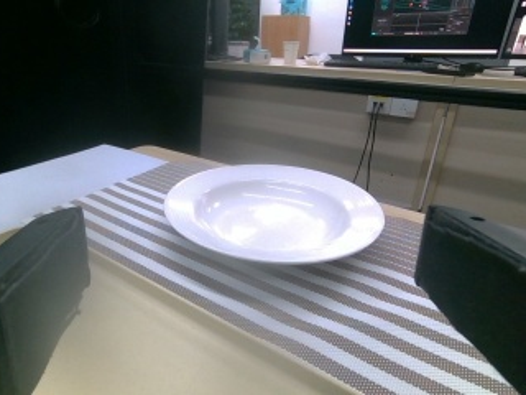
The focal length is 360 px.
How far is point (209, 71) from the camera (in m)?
1.320
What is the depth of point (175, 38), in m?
1.338
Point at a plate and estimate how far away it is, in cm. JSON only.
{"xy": [265, 213], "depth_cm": 39.5}
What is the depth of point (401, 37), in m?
1.530
